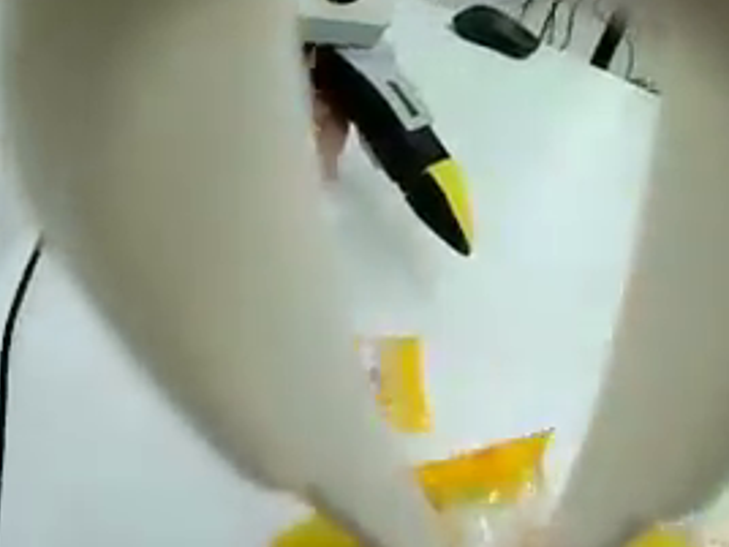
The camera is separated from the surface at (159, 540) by 0.186 metres.
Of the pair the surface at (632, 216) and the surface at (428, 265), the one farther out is the surface at (632, 216).
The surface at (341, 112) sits 0.320 metres from the camera.
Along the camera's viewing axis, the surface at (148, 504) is 0.194 metres out.
